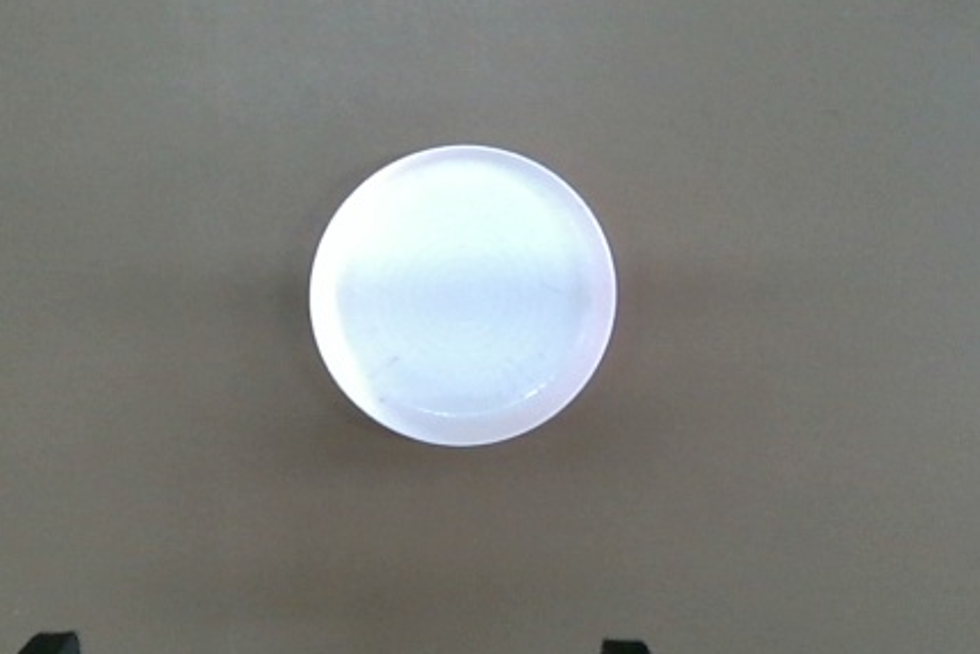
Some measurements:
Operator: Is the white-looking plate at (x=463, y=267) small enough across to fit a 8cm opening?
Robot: No
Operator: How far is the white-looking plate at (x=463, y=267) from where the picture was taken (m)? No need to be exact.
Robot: That's 0.55m.
